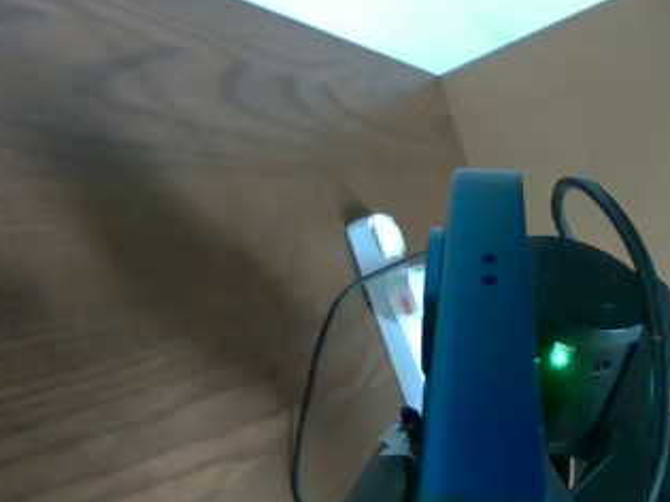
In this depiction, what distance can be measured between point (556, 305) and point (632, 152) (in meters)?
0.768

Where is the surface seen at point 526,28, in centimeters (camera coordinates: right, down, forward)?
(26.8, -31.4, 93.4)

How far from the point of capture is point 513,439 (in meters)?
0.072

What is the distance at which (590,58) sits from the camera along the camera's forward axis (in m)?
0.908

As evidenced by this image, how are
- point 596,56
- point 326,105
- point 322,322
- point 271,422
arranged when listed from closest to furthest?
point 271,422
point 322,322
point 326,105
point 596,56

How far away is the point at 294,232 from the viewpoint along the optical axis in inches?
22.50

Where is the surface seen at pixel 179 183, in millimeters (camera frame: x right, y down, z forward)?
(-98, -44, 475)

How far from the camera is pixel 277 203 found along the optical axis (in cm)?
56.4

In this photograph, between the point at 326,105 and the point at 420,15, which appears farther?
the point at 420,15

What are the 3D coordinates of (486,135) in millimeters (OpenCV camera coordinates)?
(226, -173, 1009)

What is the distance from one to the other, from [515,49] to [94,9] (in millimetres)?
665

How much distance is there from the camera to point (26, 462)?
1.090 feet

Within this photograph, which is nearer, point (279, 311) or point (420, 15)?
point (279, 311)

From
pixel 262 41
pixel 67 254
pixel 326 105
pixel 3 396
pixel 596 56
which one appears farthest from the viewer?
pixel 596 56

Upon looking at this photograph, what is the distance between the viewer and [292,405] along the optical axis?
1.637ft

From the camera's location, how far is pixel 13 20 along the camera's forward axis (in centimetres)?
40.4

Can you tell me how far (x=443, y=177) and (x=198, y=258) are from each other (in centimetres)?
51.7

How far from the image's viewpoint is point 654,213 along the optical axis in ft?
2.928

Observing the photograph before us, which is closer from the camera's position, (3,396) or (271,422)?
(3,396)

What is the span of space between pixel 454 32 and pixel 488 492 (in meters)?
0.860

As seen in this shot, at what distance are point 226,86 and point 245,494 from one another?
0.299 meters

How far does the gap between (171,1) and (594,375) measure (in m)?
0.433

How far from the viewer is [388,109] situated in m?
0.829
